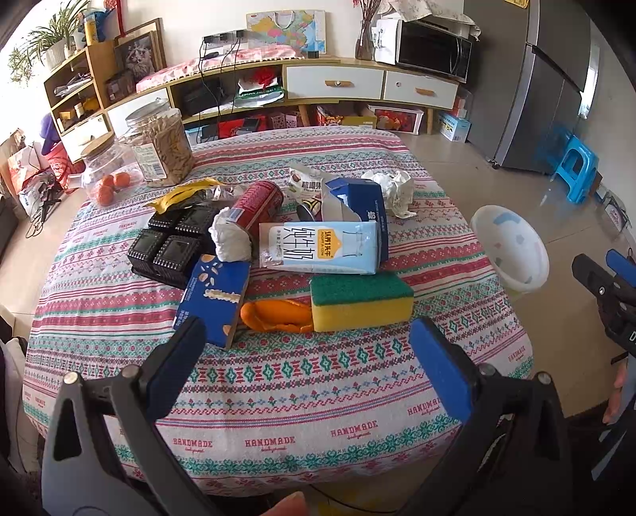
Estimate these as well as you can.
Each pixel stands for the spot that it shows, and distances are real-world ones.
Q: From the spot at pixel <176, 124>, how far is the spot at pixel <175, 150>? Round it. Don't use digits.
A: five centimetres
Q: Tell me: the spot at pixel <468, 317> or the spot at pixel <234, 151>, which is nearer the camera?
A: the spot at pixel <468, 317>
Q: From where the camera stands, is the spot at pixel <198, 81> or the spot at pixel <398, 242> closer?
A: the spot at pixel <398, 242>
Q: What's the range from the camera to the spot at pixel <176, 124>? Round it. Don't use digits.
A: thirty-three centimetres
Q: What's the 3D distance the spot at pixel <465, 159> to the spot at pixel <234, 151>? Round it. Don't use digits.
A: one hundred twenty-four centimetres
Q: Find the depth of the spot at pixel <175, 150>. Round it. Don't use digits.
A: thirty-six centimetres
Q: Camera-to-spot at pixel <465, 159> range? Round it. Don't use digits.
A: one hundred eight centimetres
